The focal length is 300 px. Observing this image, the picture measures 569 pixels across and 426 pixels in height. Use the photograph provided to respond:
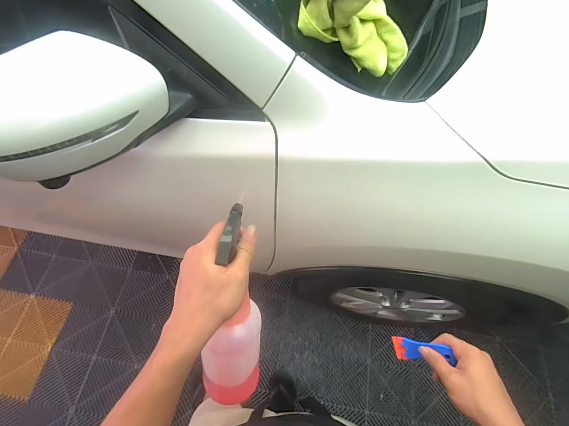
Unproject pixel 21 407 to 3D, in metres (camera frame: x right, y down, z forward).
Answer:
(-1.058, 0.785, 1.213)

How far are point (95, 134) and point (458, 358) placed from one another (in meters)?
0.595

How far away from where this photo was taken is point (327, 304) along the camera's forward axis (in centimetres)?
142.5

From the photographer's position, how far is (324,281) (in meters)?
1.444

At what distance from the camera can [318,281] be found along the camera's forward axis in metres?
1.444

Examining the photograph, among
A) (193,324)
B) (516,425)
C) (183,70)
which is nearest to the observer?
(193,324)

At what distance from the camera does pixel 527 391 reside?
1284mm

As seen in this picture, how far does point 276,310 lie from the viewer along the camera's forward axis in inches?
55.20

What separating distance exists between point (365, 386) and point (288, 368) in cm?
33.8

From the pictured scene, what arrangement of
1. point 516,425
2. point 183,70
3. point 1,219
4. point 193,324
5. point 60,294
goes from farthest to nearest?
point 60,294 > point 1,219 > point 183,70 > point 516,425 > point 193,324

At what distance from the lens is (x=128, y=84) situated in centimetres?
42.2

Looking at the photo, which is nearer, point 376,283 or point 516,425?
point 516,425

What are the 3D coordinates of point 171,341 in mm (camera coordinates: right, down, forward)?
(-116, 132, 311)

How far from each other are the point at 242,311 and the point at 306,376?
1091 millimetres

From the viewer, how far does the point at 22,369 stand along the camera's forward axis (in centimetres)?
127.8

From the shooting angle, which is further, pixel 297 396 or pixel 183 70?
pixel 297 396

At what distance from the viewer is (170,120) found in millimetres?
497

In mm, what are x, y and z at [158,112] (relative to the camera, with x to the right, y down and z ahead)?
(-193, -155, 467)

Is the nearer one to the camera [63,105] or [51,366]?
[63,105]

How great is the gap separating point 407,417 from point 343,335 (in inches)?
15.44

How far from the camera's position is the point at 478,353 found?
42.5 cm

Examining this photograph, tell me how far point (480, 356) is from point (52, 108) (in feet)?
2.143

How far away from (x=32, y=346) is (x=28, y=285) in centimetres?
30.0
